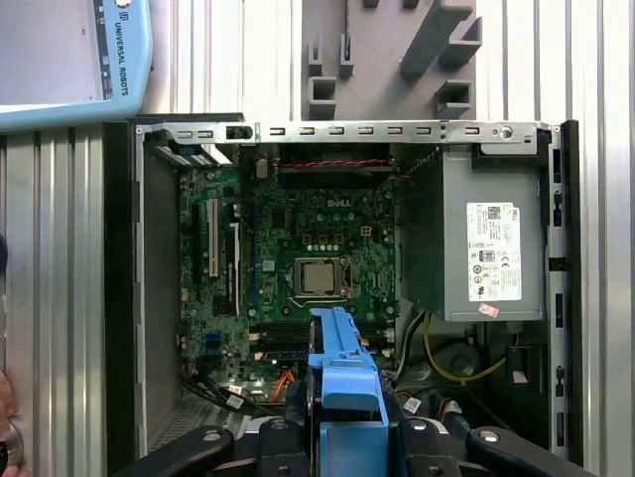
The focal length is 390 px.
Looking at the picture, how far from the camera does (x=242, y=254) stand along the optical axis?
0.377 m

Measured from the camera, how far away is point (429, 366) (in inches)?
17.89

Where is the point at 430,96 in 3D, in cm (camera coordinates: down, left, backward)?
(-17.2, -13.3, -46.1)

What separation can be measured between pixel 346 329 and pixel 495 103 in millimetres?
403

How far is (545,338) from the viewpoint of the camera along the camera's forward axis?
31.7 cm

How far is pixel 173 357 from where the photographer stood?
0.415m

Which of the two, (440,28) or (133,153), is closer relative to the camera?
(133,153)

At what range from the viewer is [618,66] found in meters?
0.474

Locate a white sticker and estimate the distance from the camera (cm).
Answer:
(493,253), 31.0 cm

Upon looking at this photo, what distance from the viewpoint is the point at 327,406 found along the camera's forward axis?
0.395 ft

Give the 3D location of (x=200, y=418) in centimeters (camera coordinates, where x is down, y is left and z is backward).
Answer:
(17.7, 11.8, -39.3)

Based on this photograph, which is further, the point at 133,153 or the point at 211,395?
the point at 211,395

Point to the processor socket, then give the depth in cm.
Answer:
(319,277), 44.2 cm

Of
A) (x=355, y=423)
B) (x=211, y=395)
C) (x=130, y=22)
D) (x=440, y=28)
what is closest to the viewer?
(x=355, y=423)

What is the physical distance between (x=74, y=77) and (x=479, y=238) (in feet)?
1.477

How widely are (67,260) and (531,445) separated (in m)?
0.501

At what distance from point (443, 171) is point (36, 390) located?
51.0cm

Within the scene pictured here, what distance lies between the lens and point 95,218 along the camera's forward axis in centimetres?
45.8

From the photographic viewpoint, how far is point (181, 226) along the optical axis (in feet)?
1.452
